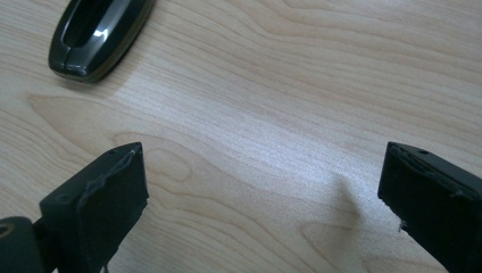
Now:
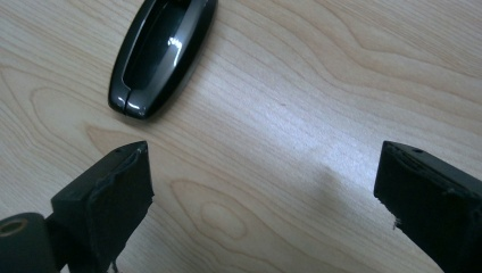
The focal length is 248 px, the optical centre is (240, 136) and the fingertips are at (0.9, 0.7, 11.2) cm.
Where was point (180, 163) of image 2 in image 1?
[123, 117]
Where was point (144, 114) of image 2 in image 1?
[86, 72]
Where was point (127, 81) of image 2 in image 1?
[67, 41]
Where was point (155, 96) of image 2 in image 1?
[94, 53]
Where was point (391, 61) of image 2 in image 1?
[317, 15]
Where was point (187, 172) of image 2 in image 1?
[130, 124]
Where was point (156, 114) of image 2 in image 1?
[98, 73]
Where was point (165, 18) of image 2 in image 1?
out of view
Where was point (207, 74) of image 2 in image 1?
[150, 40]
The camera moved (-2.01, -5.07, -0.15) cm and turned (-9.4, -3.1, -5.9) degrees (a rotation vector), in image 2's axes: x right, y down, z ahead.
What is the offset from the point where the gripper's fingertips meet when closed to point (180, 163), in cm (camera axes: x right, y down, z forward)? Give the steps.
Same point in image 1: (123, 117)
Lens distortion: small
Without the rotation = (123, 117) rotated by (9.4, 3.1, 5.9) degrees = (140, 65)
Parallax in y = 65 - 163 = -98 px
Pixels from centre = 65 - 136 = -71 px
Depth = (focal length * move down - pixels from centre * move ahead) / parallax = (248 * (-5.07) - (-71) * (-0.15)) / (-98) = (-1257.36 - 10.65) / (-98) = -1268.01 / (-98) = 12.9 cm
Right of the camera = (x - centre x) * depth / focal length = (180 - 240) * 12.9 / 248 = -3.1 cm
Down from the camera = (y - centre y) * depth / focal length = (163 - 136) * 12.9 / 248 = 1.4 cm
Offset = (right, down, depth) - fingertips = (-3.1, 1.4, 12.9) - (0.9, 0.7, 11.2) = (-4.0, 0.7, 1.7) cm
Between the fingers? maybe
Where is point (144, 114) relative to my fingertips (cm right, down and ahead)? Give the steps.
Same point in image 1: (86, 72)
Lens distortion: small
Without the rotation = (86, 72) rotated by (9.4, 3.1, 5.9) degrees = (105, 13)
Parallax in y = 13 - 114 = -101 px
Pixels from centre = 13 - 136 = -123 px
Depth = (focal length * move down - pixels from centre * move ahead) / parallax = (248 * (-5.07) - (-123) * (-0.15)) / (-101) = (-1257.36 - 18.45) / (-101) = -1275.81 / (-101) = 12.6 cm
Right of the camera = (x - centre x) * depth / focal length = (144 - 240) * 12.6 / 248 = -4.9 cm
Down from the camera = (y - centre y) * depth / focal length = (114 - 136) * 12.6 / 248 = -1.1 cm
Offset = (right, down, depth) - fingertips = (-4.9, -1.1, 12.6) - (0.9, 0.7, 11.2) = (-5.8, -1.8, 1.4) cm
Between the fingers? no
